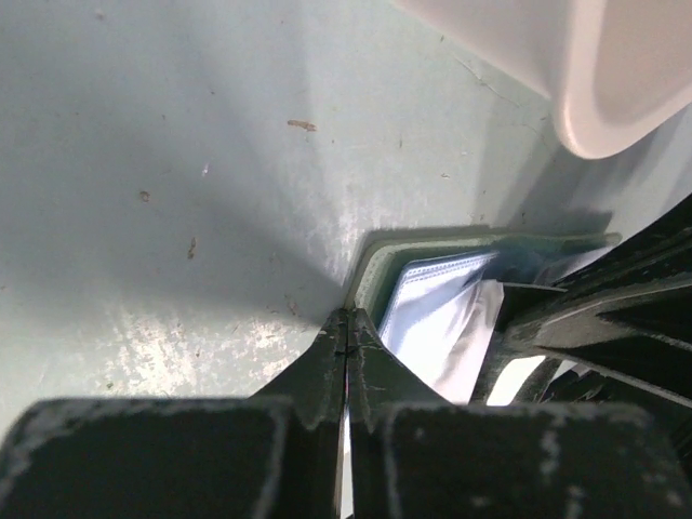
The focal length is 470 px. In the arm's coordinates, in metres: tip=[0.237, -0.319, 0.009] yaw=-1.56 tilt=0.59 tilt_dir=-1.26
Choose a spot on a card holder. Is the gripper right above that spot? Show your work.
Card holder: pixel (431, 296)
Going straight down, the gripper lands at: (342, 313)
Gap right in the image ~ 0.035 m
Gap up in the image ~ -0.007 m, after correcting for the viewing angle (in raw pixels, the point is above the landing spot)
Image right, in the arm's axes = (cos(yaw), sin(yaw)) = (cos(-1.56), sin(-1.56)) = (0.011, -1.000)
Image up, in the arm's axes = (-sin(yaw), cos(yaw)) = (1.000, 0.011)
Move = gap right * image right + gap up * image up = 0.035 * (0.011, -1.000) + (-0.007) * (1.000, 0.011) = (-0.007, -0.035) m
Target = tip + move = (0.237, -0.319) + (-0.007, -0.035) = (0.230, -0.354) m
Length of the move = sqrt((-0.007)**2 + (-0.035)**2) = 0.036 m
Lined up (within 0.02 m)? 0.036 >= 0.02, so no
